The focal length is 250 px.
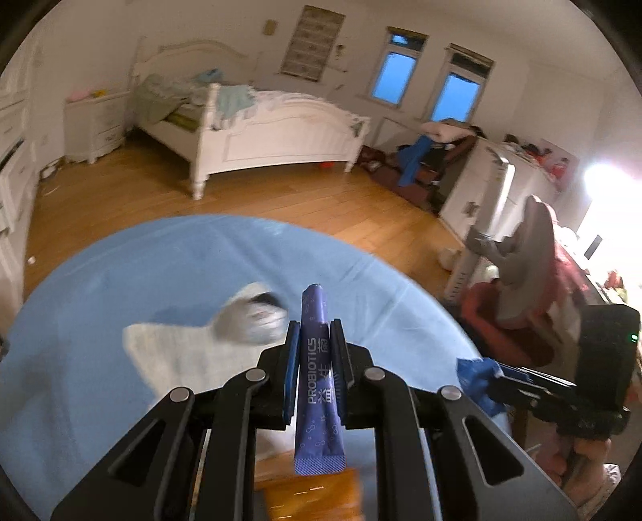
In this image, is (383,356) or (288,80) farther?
(288,80)

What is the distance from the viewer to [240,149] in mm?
1384

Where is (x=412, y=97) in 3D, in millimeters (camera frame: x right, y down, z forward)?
(1389, -2425, 2704)

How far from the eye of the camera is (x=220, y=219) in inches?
11.99

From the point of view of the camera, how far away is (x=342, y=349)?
0.306 ft

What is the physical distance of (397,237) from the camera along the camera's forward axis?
1.787m

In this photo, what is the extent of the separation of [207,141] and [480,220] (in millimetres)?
1342

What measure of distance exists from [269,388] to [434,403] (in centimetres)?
5.4

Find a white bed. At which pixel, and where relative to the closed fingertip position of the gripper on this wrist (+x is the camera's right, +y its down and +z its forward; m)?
[280,133], offset (-0.240, -0.985, 1.421)

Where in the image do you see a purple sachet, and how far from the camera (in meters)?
[316, 400], 0.085 meters

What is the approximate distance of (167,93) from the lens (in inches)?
55.43

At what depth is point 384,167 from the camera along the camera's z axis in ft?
8.850

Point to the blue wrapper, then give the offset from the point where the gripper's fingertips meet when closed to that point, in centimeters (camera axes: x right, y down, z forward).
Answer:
(477,377), offset (11.3, 4.2, 0.2)

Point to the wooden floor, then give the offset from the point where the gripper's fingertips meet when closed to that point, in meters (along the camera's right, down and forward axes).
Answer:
[280, 200], offset (-0.233, -0.497, 1.508)

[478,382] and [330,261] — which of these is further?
[330,261]

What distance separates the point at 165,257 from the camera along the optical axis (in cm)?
23.3

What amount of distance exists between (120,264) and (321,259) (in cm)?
24.2

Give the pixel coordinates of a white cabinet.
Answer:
(468, 182)

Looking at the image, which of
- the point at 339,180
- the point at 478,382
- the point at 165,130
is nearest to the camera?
the point at 478,382

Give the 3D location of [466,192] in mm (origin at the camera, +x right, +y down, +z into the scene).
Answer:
(1602, -792, 2161)

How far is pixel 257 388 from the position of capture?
70 mm

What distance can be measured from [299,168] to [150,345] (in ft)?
7.614
